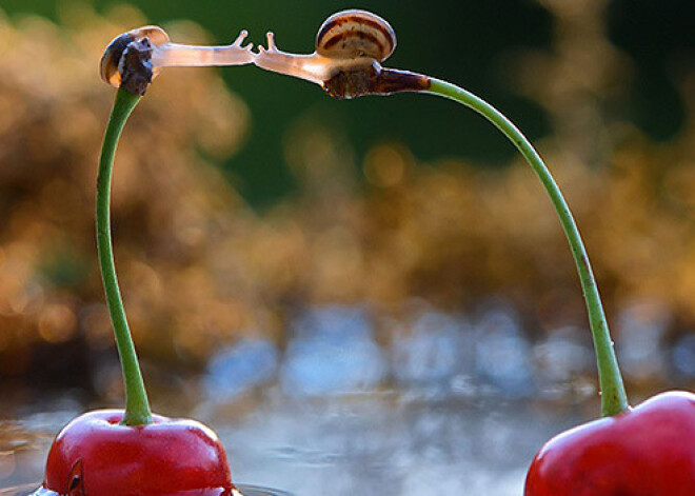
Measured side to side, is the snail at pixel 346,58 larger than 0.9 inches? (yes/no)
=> no
